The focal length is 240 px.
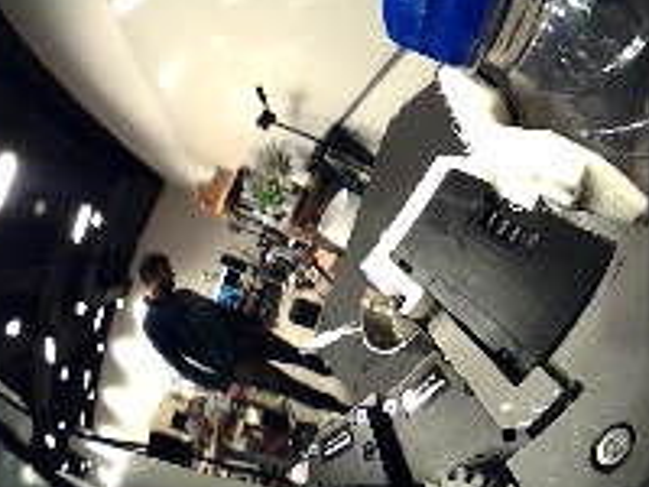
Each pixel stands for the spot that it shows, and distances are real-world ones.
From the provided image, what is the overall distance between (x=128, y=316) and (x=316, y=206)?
5.499m

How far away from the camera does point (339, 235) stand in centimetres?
135.6

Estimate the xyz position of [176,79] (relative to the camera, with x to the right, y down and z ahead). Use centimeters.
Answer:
(-88.9, -97.0, 114.8)

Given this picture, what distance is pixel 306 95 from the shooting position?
1026 mm

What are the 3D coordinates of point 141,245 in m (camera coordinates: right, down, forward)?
(-4.306, 0.146, 5.027)

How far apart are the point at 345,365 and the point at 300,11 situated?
1.028 metres

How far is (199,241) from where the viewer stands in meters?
5.439

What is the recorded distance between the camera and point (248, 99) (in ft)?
3.890

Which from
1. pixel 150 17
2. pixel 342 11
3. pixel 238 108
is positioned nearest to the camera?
pixel 342 11

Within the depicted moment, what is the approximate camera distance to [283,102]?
1.130 metres

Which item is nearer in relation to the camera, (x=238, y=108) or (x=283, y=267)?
(x=238, y=108)

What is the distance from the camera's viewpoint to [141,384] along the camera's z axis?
14.322 ft

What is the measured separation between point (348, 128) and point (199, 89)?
0.935 meters

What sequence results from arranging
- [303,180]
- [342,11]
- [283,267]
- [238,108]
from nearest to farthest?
[342,11], [238,108], [303,180], [283,267]

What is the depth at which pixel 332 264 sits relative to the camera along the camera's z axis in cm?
207.3

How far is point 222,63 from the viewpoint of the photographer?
93.6cm

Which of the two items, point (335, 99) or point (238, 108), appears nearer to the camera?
point (335, 99)

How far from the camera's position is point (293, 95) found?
1055 millimetres

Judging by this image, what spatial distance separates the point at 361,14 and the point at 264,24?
37.1cm

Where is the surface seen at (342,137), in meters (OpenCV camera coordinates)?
(0.099, -0.551, 1.237)

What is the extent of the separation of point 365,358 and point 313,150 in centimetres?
131.0

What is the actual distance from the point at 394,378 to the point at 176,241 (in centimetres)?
602.7

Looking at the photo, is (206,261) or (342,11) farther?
(206,261)
